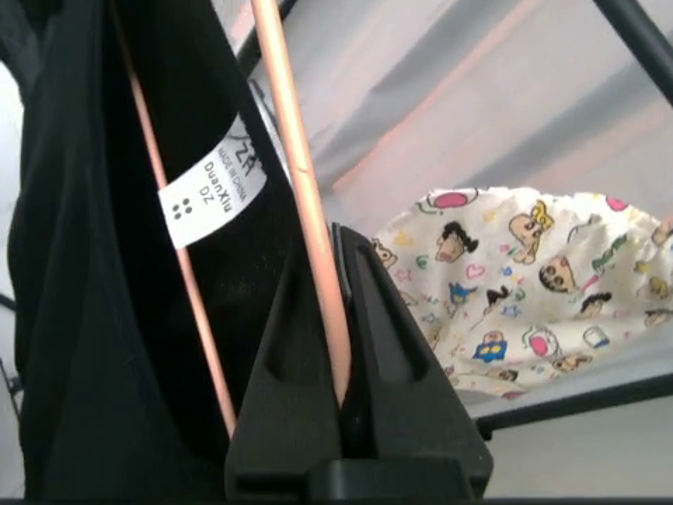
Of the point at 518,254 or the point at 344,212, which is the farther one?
the point at 344,212

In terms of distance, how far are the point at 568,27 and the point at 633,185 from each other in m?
0.405

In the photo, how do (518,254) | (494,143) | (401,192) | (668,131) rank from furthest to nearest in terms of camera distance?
(401,192) → (494,143) → (668,131) → (518,254)

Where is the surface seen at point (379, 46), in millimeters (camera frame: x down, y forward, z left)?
(-651, 1457, -134)

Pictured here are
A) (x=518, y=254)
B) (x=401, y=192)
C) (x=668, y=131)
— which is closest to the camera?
(x=518, y=254)

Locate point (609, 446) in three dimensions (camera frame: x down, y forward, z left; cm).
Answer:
(48.2, 118.7, -67.3)

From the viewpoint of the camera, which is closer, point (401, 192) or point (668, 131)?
point (668, 131)

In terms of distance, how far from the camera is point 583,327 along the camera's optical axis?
648mm

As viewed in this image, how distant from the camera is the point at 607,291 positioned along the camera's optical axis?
585 mm

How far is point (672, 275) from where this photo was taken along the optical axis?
1.840ft

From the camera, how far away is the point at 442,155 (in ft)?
4.609

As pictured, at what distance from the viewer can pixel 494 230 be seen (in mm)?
526

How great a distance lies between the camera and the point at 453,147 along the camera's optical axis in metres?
1.378

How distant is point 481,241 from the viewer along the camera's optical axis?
0.539 meters

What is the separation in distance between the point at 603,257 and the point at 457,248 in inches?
6.11

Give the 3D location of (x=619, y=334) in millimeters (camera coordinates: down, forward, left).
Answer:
(111, 653, -382)

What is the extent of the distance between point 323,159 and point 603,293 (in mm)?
1150

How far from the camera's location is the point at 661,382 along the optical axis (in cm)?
53.9

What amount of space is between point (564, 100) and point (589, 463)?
92.1 cm

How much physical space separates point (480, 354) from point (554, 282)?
0.572ft

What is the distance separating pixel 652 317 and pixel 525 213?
27.9cm

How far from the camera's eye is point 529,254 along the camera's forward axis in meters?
0.533

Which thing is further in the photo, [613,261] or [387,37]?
[387,37]
